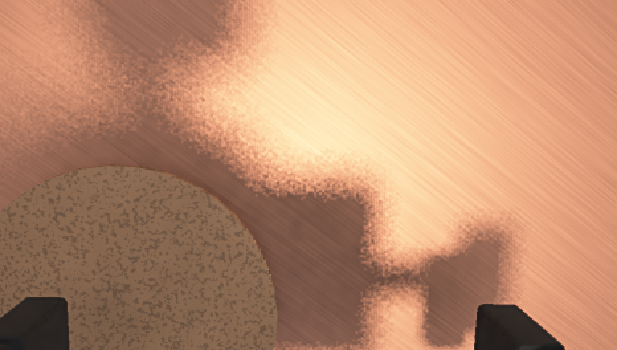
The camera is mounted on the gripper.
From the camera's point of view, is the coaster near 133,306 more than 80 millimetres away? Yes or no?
Yes

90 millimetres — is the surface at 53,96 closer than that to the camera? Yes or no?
No

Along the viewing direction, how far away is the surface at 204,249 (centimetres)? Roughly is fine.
Roughly 17 centimetres

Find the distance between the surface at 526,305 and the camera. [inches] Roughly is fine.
Roughly 7 inches

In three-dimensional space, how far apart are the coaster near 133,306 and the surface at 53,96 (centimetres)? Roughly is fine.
Roughly 6 centimetres

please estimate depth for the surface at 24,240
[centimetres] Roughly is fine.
Roughly 17 centimetres

